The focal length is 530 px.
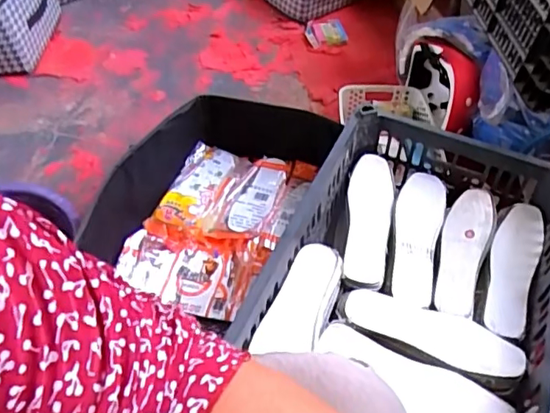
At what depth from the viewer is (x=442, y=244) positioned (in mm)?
781

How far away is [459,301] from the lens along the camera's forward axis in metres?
0.71

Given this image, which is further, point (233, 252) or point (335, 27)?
point (335, 27)

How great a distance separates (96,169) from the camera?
1.23 m

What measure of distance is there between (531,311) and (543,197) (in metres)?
0.18

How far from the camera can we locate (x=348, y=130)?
31.04 inches

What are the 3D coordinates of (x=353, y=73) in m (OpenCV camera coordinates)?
(0.208, -0.351, 1.366)

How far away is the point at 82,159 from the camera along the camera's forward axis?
1.23 meters

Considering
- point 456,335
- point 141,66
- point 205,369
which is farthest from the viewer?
point 141,66

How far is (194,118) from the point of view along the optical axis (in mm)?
1020

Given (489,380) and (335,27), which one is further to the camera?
(335,27)

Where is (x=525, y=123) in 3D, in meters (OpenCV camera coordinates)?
(0.472, -0.156, 0.949)

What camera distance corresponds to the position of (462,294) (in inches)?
28.22

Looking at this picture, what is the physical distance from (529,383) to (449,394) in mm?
92

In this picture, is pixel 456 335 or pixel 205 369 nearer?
pixel 205 369

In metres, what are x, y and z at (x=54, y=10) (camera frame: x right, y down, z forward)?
(-0.604, -0.546, 1.497)

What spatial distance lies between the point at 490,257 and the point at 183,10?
1.22 m

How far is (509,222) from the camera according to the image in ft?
2.61

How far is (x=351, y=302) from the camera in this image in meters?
0.70

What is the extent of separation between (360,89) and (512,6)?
0.39m

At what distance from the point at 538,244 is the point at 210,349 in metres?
0.61

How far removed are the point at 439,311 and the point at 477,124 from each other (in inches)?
17.95

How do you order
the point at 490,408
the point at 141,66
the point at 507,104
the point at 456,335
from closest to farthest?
the point at 490,408 < the point at 456,335 < the point at 507,104 < the point at 141,66
